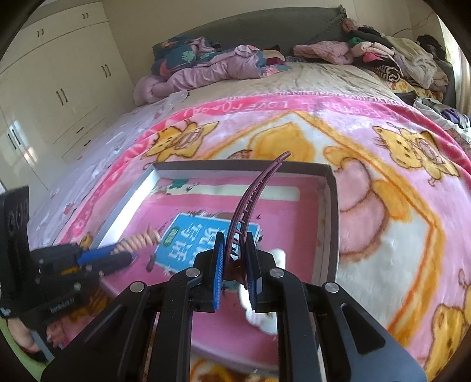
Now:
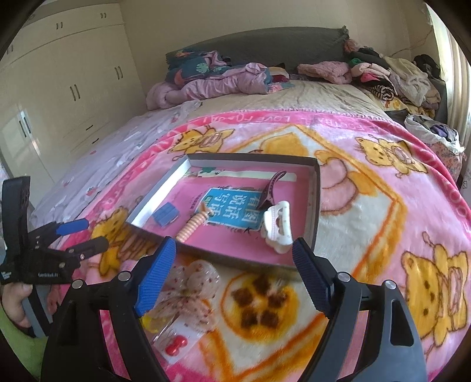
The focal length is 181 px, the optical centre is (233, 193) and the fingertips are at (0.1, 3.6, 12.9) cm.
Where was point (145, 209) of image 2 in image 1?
[106, 240]
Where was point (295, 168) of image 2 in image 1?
[298, 179]
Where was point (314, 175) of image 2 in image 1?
[326, 190]
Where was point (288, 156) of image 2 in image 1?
[286, 163]
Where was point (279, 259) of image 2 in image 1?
[265, 349]
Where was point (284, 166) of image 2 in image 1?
[281, 176]
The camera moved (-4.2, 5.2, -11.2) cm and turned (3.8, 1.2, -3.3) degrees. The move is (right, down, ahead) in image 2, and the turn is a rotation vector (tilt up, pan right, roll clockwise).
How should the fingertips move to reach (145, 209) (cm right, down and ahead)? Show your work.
Same point in image 1: (106, 240)
Lens distortion: too large to triangulate
Depth by eye ≈ 32.4 cm
Right of the camera ≈ -17.3 cm
Down from the camera ≈ 3.2 cm
From the fingertips = (right, down, depth) − fingertips = (-17.3, 3.2, 32.4) − (0.1, 3.6, 12.9) = (-17.4, -0.4, 19.5) cm
Between the fingers? no
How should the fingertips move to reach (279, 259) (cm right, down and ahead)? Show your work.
Same point in image 1: (265, 349)
Lens distortion: too large to triangulate
Depth by eye ≈ 22.3 cm
Right of the camera ≈ 6.1 cm
Down from the camera ≈ 8.7 cm
From the fingertips = (right, down, depth) − fingertips = (6.1, 8.7, 22.3) − (0.1, 3.6, 12.9) = (6.0, 5.1, 9.4) cm
Between the fingers? no
